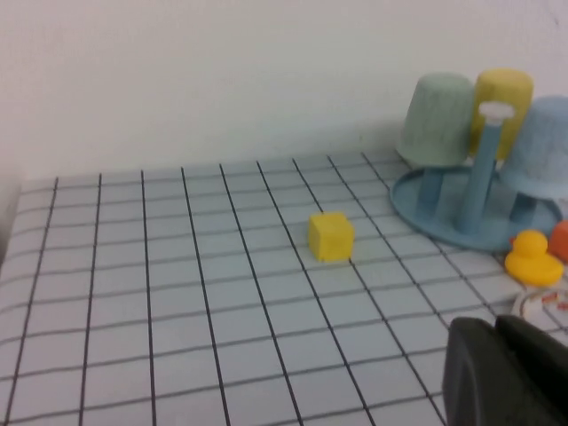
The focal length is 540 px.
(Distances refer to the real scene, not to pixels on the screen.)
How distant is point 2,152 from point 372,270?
42.0 centimetres

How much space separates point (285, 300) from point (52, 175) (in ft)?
1.094

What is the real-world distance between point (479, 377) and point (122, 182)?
0.597m

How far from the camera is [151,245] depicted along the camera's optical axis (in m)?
0.535

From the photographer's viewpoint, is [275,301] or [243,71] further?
[243,71]

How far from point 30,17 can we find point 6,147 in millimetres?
144

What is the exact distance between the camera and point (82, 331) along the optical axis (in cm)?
43.2

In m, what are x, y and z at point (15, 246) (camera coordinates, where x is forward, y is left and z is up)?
(0.523, 0.260, -0.027)

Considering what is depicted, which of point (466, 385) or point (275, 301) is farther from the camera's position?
point (275, 301)

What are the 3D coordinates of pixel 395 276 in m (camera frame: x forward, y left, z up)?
(0.509, -0.103, -0.055)

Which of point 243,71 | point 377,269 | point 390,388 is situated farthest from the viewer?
point 243,71

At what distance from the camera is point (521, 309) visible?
45.4cm

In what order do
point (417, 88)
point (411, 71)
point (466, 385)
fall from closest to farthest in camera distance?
point (466, 385), point (417, 88), point (411, 71)

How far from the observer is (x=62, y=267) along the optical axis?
1.636ft

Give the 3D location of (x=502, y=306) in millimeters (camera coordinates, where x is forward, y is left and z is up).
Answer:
(478, -190, -78)

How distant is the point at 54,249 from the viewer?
0.520 meters

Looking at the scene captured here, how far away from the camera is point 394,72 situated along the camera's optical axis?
689 millimetres

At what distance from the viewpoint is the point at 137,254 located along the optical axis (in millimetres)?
521

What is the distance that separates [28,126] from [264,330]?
0.358 meters

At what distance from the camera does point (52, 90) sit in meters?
0.580

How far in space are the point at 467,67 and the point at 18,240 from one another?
580 millimetres

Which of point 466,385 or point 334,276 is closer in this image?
point 466,385

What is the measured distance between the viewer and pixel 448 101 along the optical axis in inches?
21.76
